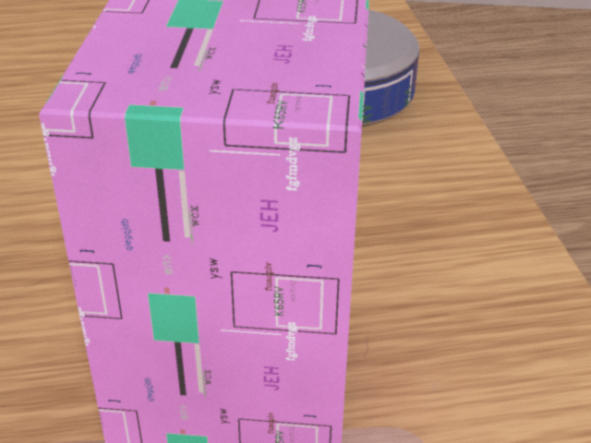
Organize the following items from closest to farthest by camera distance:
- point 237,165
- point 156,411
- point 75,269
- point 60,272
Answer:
point 237,165 < point 75,269 < point 156,411 < point 60,272

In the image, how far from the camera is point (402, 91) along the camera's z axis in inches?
18.38

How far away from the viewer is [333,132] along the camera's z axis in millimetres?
174

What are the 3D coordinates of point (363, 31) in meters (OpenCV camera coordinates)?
(0.016, -0.045, 0.206)

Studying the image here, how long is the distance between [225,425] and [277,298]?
50 mm

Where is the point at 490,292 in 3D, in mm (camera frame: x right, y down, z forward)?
(82, 30, 369)

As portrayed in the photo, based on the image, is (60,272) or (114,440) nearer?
(114,440)

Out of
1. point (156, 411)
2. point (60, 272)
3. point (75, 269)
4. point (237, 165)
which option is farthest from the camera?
point (60, 272)

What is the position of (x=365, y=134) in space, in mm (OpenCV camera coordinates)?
(37, -46, 465)

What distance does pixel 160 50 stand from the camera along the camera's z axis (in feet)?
0.65

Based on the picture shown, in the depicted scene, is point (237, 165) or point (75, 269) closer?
point (237, 165)

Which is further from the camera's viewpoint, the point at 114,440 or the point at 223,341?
the point at 114,440

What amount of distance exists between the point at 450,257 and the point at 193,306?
202 mm

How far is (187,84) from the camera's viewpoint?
0.609 ft

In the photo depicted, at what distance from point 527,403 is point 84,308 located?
0.595 ft

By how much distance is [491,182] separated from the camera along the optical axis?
431 millimetres

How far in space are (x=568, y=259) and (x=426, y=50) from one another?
0.662 ft

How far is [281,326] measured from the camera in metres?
0.21

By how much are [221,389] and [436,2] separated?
2.55 m

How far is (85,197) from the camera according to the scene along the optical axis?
190 millimetres

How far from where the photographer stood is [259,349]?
0.21 metres

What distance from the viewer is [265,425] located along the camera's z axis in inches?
9.13

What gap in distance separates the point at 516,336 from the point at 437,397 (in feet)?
0.16
